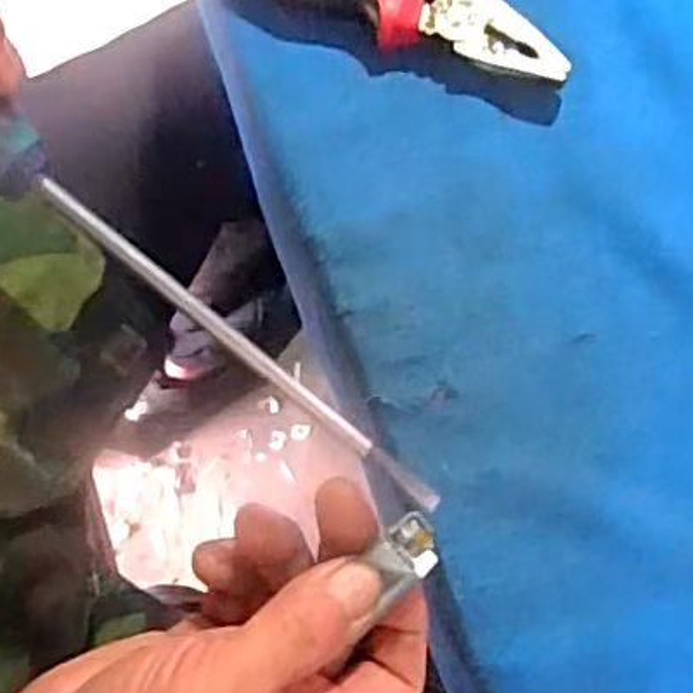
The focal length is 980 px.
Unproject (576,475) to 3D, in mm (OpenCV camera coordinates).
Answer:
(82, 46, 342)

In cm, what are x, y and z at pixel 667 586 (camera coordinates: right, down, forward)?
(11.2, 8.3, 33.2)

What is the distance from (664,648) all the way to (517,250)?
14.9 centimetres

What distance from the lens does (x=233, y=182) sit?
54.7cm

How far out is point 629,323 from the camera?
0.35 metres

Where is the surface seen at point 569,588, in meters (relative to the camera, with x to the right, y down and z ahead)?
(0.078, 0.084, 0.335)

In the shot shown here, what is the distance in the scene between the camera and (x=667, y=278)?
1.173ft

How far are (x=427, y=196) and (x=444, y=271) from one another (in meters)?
0.03

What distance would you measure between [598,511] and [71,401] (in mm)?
297

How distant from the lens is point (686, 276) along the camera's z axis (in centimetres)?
35.7

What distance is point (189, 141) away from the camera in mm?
546

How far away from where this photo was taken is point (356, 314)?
1.176 feet

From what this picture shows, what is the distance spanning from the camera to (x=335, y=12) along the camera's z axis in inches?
15.08

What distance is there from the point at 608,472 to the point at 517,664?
0.07 m

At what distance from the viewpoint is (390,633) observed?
0.34 m

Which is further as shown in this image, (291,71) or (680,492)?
(291,71)

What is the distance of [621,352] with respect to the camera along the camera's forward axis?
0.35 meters

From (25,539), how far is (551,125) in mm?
266

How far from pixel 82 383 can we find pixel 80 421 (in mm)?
22
